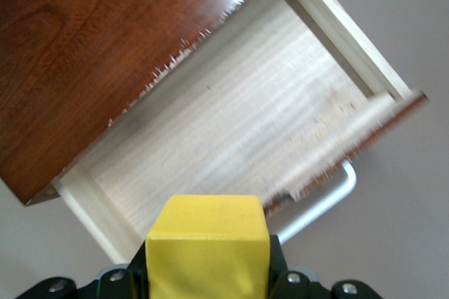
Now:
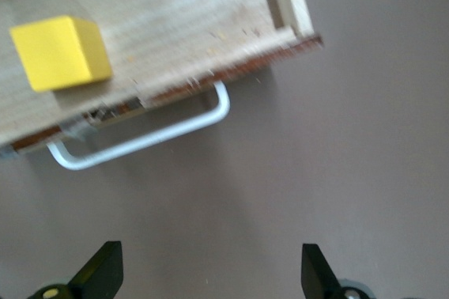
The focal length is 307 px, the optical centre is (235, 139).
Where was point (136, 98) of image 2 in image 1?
[284, 195]
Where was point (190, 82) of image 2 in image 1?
[330, 167]
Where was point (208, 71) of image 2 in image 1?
[342, 153]
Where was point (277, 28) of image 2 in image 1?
[368, 97]
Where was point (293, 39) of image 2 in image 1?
[398, 103]
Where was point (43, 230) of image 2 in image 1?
out of view
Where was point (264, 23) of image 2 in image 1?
[355, 96]
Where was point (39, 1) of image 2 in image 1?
[175, 144]
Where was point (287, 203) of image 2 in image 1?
[423, 246]
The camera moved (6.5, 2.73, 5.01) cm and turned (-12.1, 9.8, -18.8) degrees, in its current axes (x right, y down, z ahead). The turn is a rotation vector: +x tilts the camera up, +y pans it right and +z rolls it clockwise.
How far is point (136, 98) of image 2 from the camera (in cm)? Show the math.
Match in image 1: (284, 195)
Lens distortion: small
With the camera's turn undone = (284, 195) rotated by (12.1, -9.8, 18.8) degrees = (222, 134)
Parallax in x = 222 - 136 = 86 px
Pixels from centre = 222 - 235 = -13 px
Depth = (focal length × move right - pixels from centre × move ahead) / parallax = (307 × 6.5 - (-13) × 5.01) / 86 = (1995.5 - (-65.13)) / 86 = 2060.63 / 86 = 24.0 cm
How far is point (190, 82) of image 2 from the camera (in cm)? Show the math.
Match in image 1: (330, 167)
Lens distortion: small
With the camera's turn undone = (330, 167) rotated by (12.1, -9.8, 18.8) degrees = (272, 123)
Parallax in x = 272 - 190 = 82 px
Pixels from centre = 272 - 235 = 37 px
Depth = (focal length × move right - pixels from centre × move ahead) / parallax = (307 × 6.5 - 37 × 5.01) / 82 = (1995.5 - 185.37) / 82 = 1810.13 / 82 = 22.1 cm
